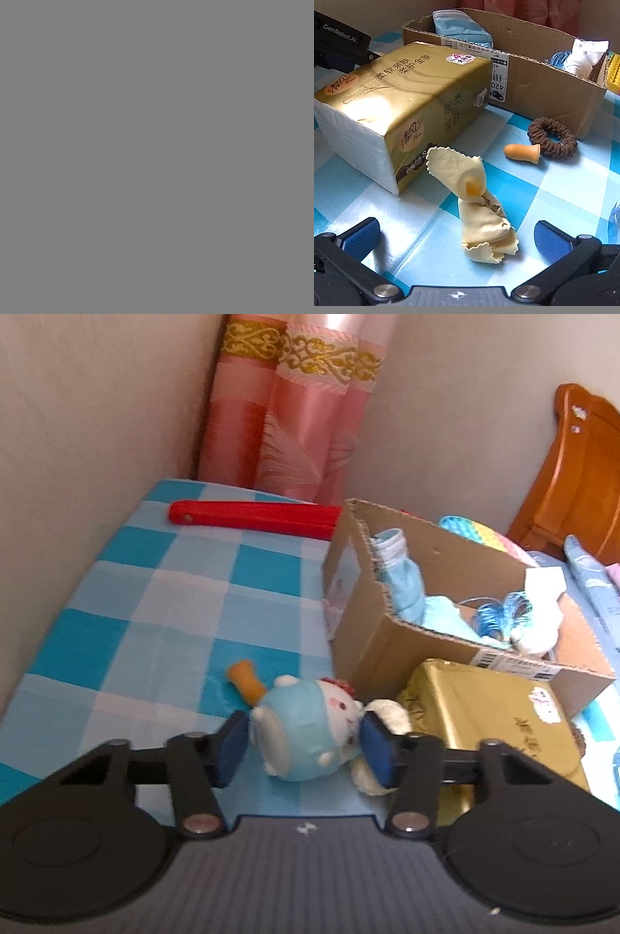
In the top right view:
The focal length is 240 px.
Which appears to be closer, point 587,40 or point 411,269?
point 411,269

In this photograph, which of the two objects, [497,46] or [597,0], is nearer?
[497,46]

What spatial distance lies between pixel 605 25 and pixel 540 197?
1033mm

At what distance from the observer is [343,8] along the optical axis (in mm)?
325

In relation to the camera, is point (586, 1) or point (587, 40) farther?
point (587, 40)

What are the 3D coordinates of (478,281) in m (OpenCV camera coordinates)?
(0.008, 0.076, 0.129)

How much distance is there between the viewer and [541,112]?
22.9 cm

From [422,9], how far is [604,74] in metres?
0.47

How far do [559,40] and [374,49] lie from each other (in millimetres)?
305

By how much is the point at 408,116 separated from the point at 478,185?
0.202 feet

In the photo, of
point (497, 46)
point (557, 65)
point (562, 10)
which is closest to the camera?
point (557, 65)

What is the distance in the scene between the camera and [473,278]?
13.0cm

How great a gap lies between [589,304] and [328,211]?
17.4 cm

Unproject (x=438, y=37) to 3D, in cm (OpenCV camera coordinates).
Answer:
(-2.9, -12.2, 23.0)

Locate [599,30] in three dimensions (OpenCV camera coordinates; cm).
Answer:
(58.5, -55.0, 84.2)

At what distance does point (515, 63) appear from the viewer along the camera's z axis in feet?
0.69

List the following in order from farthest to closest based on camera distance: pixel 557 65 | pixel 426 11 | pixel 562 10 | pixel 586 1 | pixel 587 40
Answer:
pixel 587 40 → pixel 586 1 → pixel 562 10 → pixel 426 11 → pixel 557 65

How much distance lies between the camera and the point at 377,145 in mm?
137

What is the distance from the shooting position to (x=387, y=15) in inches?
16.67

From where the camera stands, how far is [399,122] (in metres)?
0.14

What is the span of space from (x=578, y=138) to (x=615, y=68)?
0.866ft

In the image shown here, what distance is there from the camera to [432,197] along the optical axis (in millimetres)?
171

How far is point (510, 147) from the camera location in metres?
0.20
